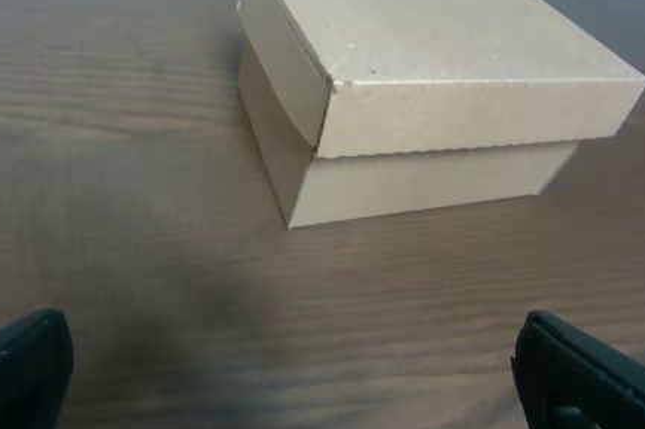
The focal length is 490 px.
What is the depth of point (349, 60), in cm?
21.7
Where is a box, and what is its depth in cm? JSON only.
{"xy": [429, 90], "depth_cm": 22.0}
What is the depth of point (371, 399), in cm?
22.3
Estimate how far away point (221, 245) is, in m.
0.27
